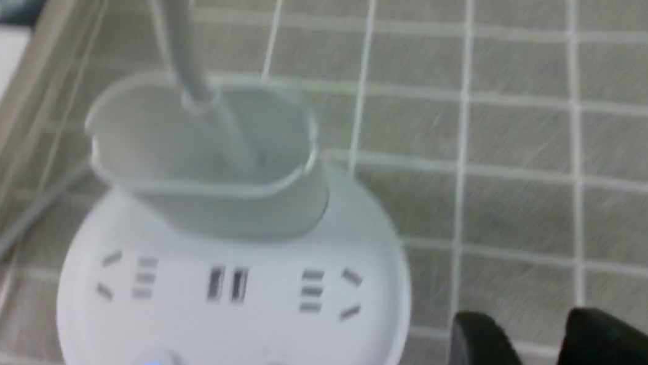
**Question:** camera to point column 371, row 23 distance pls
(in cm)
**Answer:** 29.3cm.

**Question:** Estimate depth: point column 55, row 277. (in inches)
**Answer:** 9.5in.

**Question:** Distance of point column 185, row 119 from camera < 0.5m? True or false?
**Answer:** True.

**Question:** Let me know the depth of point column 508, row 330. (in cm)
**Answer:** 22.9cm.

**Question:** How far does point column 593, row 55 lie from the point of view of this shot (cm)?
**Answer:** 28.0cm.

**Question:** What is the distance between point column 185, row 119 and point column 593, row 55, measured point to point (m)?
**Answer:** 0.203m.

